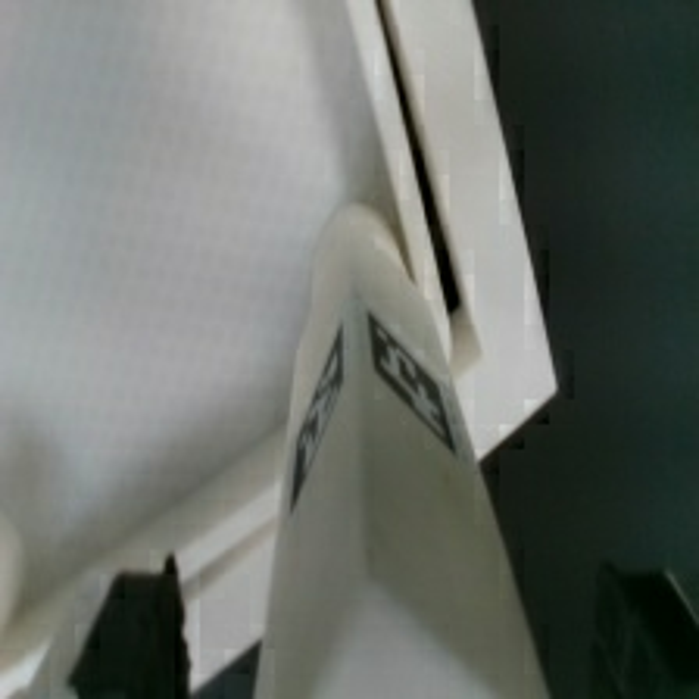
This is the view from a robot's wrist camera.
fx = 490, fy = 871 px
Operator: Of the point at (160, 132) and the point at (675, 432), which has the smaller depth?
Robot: The point at (160, 132) is nearer.
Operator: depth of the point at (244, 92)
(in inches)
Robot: Roughly 6.7 in.
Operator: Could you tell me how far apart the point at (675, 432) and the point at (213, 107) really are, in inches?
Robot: Roughly 8.0 in in a straight line.
